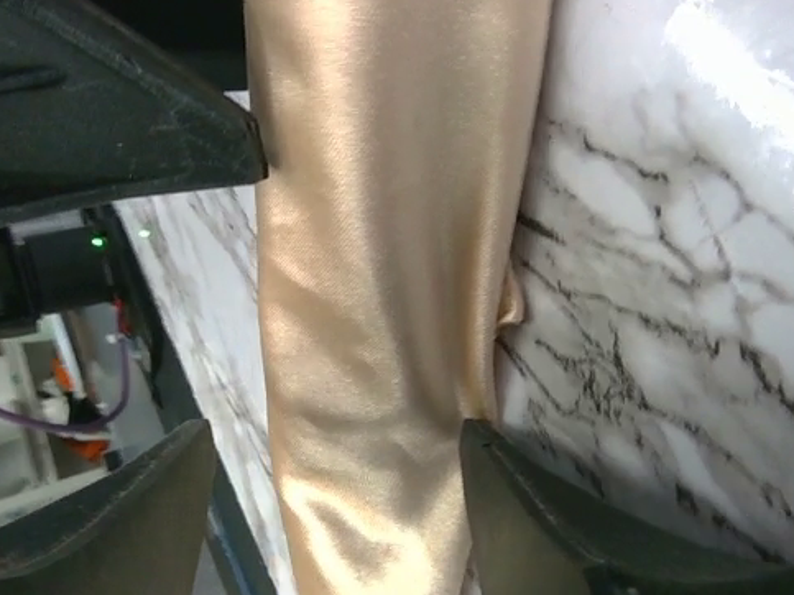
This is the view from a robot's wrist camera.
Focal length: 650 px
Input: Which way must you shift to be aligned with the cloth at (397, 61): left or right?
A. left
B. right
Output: B.
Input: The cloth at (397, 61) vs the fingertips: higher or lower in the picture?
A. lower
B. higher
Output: B.
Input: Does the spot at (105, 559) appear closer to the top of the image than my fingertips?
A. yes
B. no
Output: B.
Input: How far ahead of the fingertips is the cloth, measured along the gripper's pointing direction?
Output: 0.021 metres
